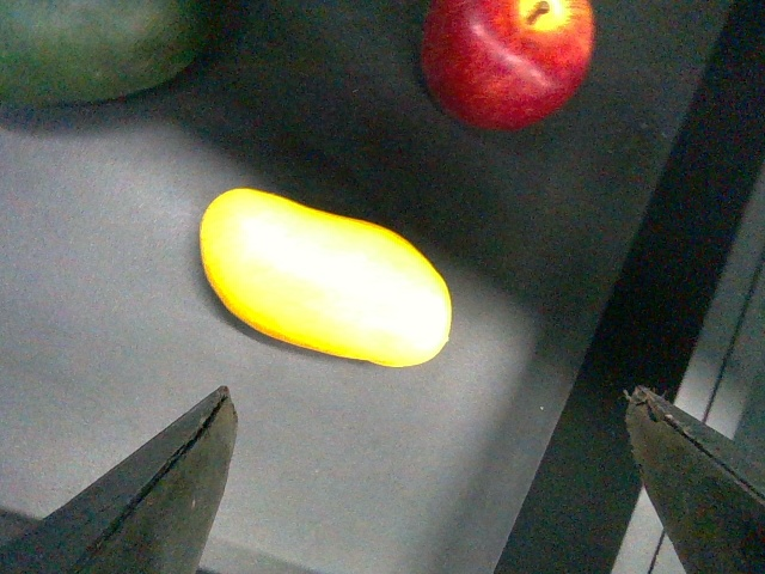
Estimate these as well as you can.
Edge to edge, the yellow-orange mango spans 2 inches.
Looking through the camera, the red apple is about 8 inches away.
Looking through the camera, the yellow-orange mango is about 8 inches away.
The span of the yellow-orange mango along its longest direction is 4 inches.
